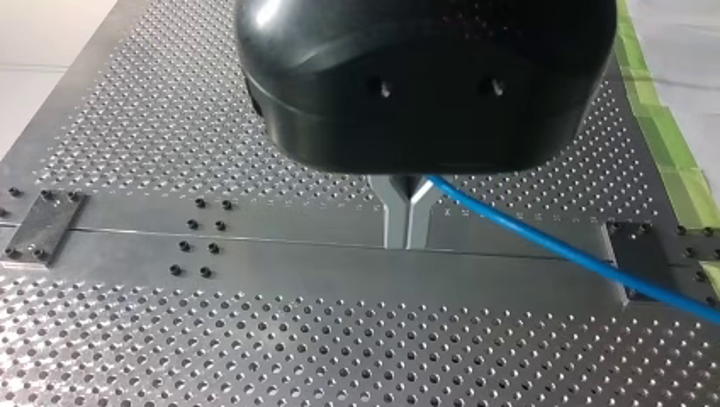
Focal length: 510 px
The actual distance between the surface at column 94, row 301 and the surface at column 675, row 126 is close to 722 mm.
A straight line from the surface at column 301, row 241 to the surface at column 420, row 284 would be 135 mm long.
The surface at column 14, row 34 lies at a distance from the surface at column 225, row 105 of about 416 mm.
